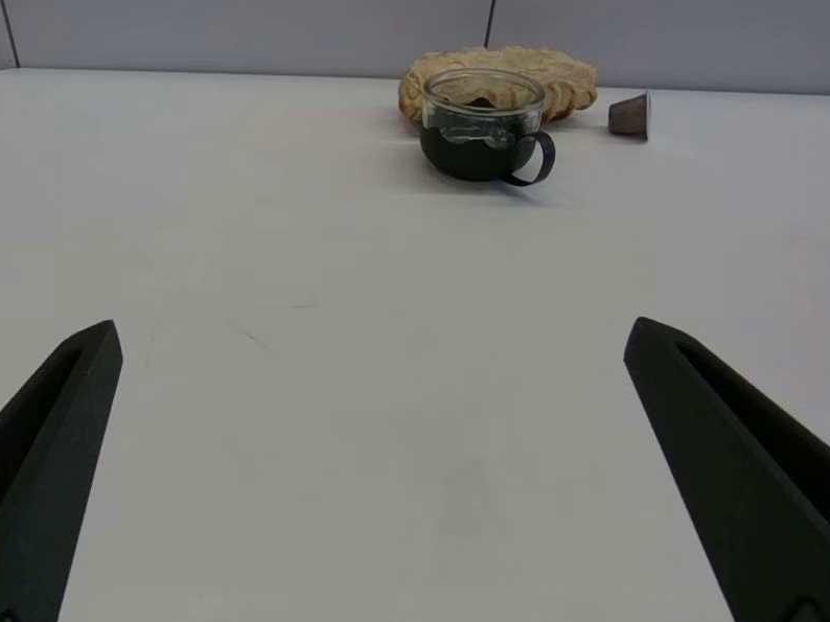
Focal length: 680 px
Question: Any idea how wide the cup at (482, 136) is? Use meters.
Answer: 0.072 meters

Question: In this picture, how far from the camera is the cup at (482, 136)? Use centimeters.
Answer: 41.1 centimeters

